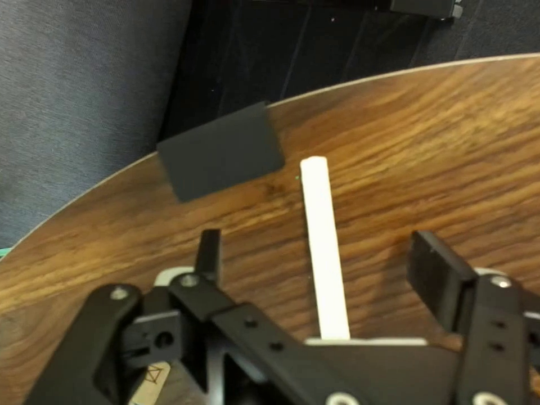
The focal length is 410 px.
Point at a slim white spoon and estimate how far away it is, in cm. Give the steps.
Position in the image: (325, 248)
Edge pixels: (309, 250), (338, 247)
Apparent size = sqrt((338 - 309)^2 + (250 - 247)^2) = 29 px
True size: about 1.2 cm
Depth = focal length * true size / apparent size = 410 * 1.2 / 29 = 17.0 cm
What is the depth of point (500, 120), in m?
0.157
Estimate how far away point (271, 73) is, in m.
1.141
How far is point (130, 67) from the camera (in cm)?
85.1
